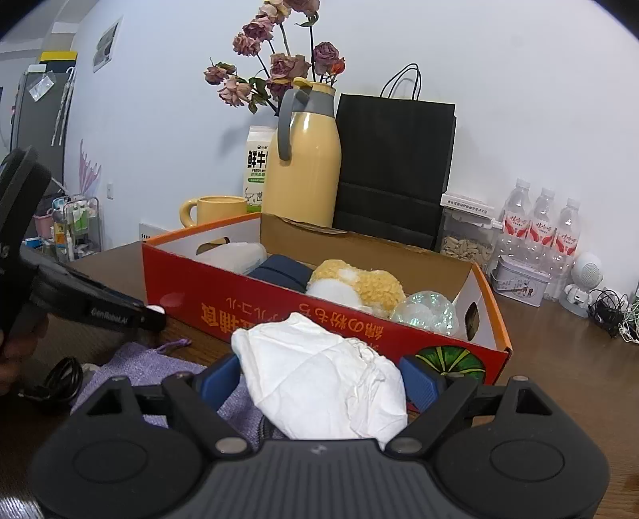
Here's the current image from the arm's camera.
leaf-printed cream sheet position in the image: No leaf-printed cream sheet visible.
crumpled white tissue (x, y): column 323, row 379
purple cloth pouch (x, y): column 132, row 367
